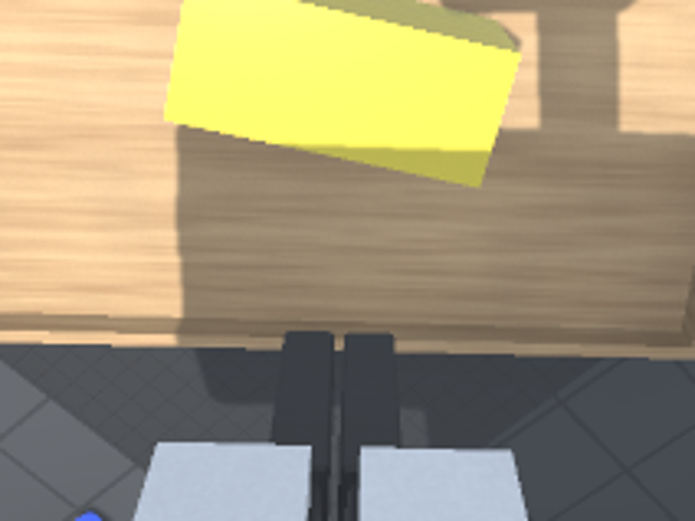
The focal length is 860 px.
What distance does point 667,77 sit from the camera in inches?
9.56

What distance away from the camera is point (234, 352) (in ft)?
0.957

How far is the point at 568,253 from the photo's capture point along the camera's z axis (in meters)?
0.270

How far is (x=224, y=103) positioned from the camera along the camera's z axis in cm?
20.8

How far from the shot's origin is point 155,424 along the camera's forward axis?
1.002 feet
